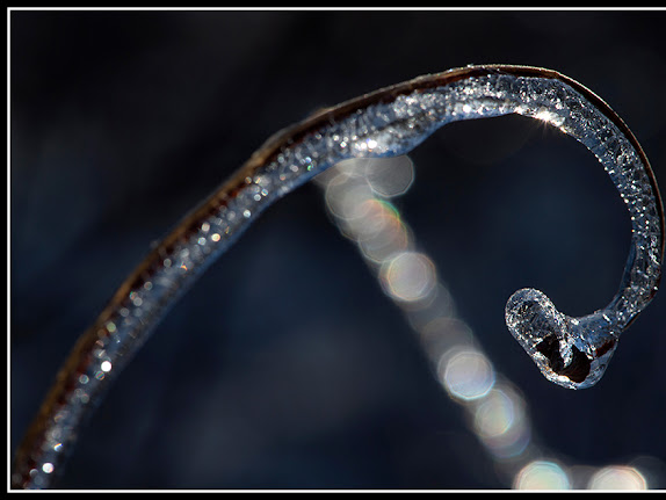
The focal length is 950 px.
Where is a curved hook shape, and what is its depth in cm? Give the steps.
Location: (318, 153)
Edge pixels: (30, 427), (638, 144)
Span in pixels = sqrt((638 - 30)^2 + (427 - 144)^2) = 671 px
Actual span ≈ 5.5 cm
Depth = focal length * actual span / span in pixels = 950 * 5.5 / 671 = 7.8 cm
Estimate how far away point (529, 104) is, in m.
0.081
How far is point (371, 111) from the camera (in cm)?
7.8
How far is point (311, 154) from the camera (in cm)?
7.7
